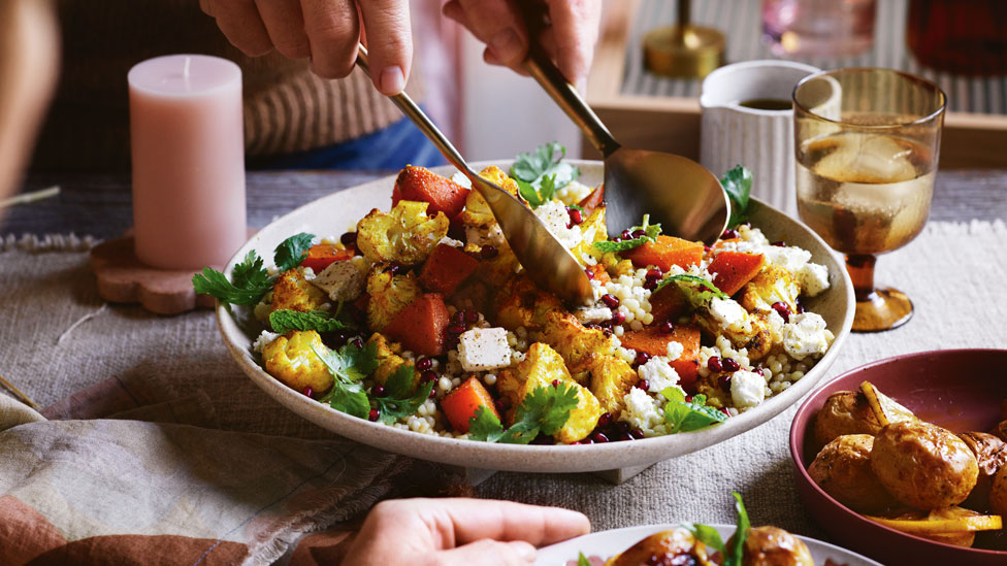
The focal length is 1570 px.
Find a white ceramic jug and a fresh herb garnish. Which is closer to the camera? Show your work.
White ceramic jug: at (753, 126), depth ≈ 112.7 cm
Fresh herb garnish: at (252, 273), depth ≈ 94.4 cm
Comparison: 94.4 < 112.7
Closer: fresh herb garnish
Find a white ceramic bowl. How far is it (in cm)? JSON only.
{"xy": [511, 454], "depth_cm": 79.3}
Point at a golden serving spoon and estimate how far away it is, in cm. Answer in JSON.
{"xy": [510, 217], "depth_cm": 89.3}
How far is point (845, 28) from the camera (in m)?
1.50
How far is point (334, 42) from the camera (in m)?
0.91
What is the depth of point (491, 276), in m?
0.91
